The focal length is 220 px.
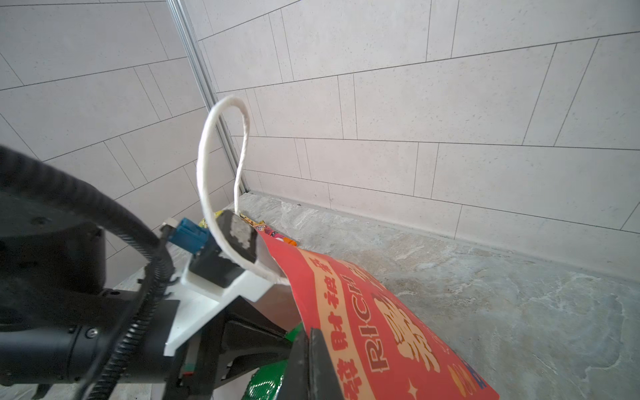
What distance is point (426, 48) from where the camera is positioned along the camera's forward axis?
1.256 feet

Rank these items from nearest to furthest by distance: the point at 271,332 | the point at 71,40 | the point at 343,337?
the point at 343,337 → the point at 271,332 → the point at 71,40

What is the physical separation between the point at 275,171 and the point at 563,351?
727 millimetres

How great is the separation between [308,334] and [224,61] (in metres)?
0.769

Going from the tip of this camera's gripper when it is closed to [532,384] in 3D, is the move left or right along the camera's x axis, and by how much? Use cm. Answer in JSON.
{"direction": "right", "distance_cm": 28.8}

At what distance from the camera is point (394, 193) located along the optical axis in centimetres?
55.5

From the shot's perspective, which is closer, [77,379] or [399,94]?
[77,379]

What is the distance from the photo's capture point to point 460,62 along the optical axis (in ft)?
1.204

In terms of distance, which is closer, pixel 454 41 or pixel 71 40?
pixel 454 41

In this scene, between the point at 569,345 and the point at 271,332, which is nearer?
the point at 271,332

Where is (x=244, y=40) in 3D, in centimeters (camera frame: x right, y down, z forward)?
(-17.1, -41.5, 58.1)

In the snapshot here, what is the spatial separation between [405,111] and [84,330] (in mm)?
524

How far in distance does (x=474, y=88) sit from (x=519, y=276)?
31.9 cm

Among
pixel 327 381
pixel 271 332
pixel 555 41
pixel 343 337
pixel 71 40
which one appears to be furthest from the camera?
pixel 71 40

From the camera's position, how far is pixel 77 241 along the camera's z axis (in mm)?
133

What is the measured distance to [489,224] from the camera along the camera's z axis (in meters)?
0.466

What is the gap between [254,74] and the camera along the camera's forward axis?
0.617 m

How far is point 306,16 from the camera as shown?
46.4 centimetres

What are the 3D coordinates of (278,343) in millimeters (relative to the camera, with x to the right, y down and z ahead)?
(-31, 120, 220)

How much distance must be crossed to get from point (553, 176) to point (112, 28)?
3.215ft

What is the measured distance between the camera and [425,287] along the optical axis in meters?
0.422

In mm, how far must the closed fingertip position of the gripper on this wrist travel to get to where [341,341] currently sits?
22

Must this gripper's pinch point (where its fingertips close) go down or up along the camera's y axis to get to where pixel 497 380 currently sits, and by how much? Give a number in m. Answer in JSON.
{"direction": "down", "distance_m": 0.159}

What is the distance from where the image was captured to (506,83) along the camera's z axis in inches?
13.77

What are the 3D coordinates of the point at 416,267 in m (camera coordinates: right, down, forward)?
(0.218, 0.107, 0.461)

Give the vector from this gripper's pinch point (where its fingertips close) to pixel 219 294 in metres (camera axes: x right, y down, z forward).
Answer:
(-0.059, -0.001, 0.048)

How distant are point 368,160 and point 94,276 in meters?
0.517
